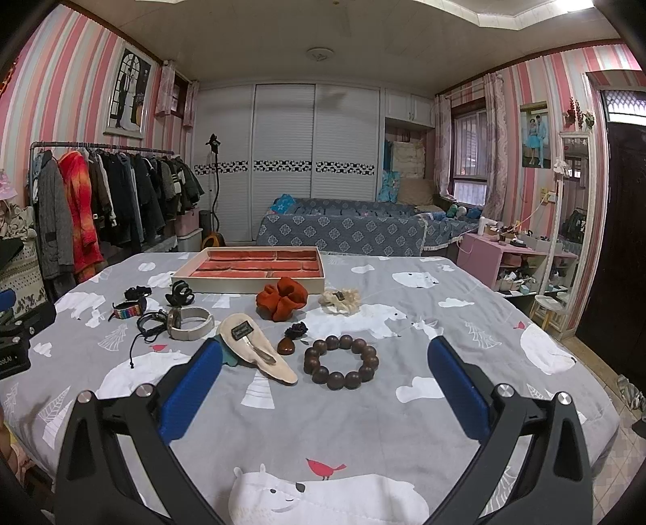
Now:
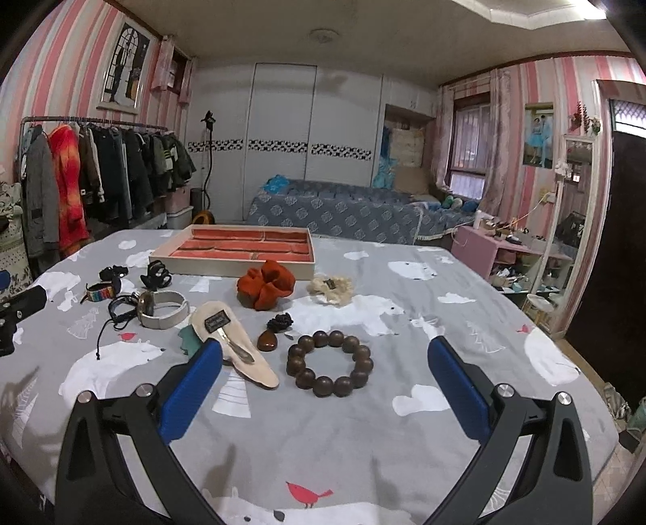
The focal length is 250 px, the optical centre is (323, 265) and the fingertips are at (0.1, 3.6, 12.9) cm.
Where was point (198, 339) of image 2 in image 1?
[226, 346]
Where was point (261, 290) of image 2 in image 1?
[278, 304]
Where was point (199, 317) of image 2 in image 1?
[226, 327]
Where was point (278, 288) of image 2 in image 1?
[293, 301]
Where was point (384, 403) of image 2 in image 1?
[389, 392]
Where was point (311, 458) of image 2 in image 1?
[327, 439]
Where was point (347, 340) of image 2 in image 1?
[356, 342]
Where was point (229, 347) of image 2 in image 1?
[253, 351]
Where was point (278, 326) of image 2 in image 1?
[295, 333]
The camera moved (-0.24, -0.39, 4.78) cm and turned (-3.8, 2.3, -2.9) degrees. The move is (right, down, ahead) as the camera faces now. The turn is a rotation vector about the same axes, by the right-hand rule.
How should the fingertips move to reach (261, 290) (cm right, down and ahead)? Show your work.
Same point in image 1: (278, 304)
Lens distortion: small
Without the rotation = (278, 304) rotated by (3.8, -2.3, 2.9) degrees = (266, 285)
Parallax in x = 266 - 261 = 5 px, too small to triangulate
Depth ~ 34.5 cm
Right of the camera ~ -8.8 cm
Down from the camera ~ 3.6 cm
Offset = (right, down, depth) - fingertips = (-8.8, 3.6, 34.5) - (0.1, 3.6, 12.9) = (-8.9, 0.0, 21.6) cm
Is that point where the fingertips would close? no
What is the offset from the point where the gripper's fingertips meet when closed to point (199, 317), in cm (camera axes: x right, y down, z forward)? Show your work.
Same point in image 1: (226, 327)
Lens distortion: too large to triangulate
Depth ~ 24.6 cm
Right of the camera ~ -13.7 cm
Down from the camera ~ 5.7 cm
Offset = (right, down, depth) - fingertips = (-13.7, 5.7, 24.6) - (0.1, 3.6, 12.9) = (-13.8, 2.1, 11.7) cm
Is that point where the fingertips would close? no
